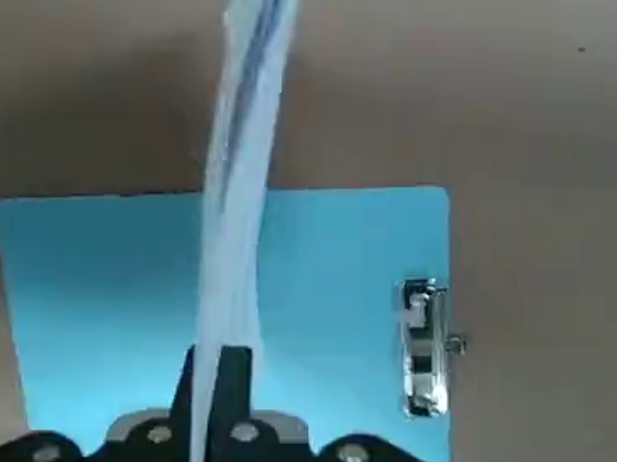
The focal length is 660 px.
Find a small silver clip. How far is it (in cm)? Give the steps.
Position in the image: (429, 338)
Edges: (403, 347), (464, 347)
Size in pixels = 464 − 403 = 61 px
Actual size ≈ 4.0 cm
Depth = focal length × actual size ÷ size in pixels = 660 × 4.0 ÷ 61 = 43.3 cm
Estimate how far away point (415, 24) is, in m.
0.390
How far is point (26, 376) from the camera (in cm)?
48.6
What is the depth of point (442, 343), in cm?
43.3
